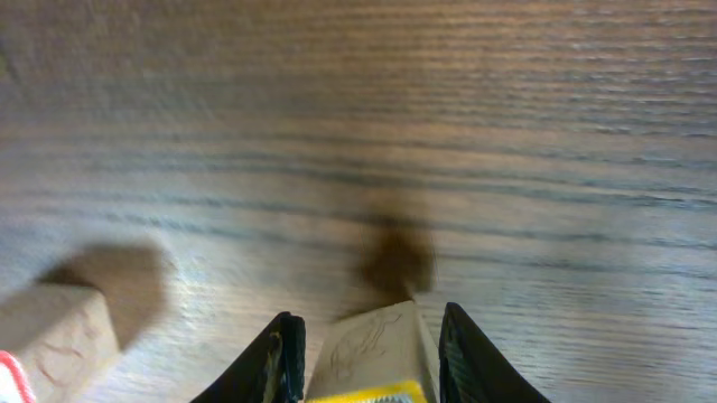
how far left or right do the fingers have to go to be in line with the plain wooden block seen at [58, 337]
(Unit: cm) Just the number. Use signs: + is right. -8.9
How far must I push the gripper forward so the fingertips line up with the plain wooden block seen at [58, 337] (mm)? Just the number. 8
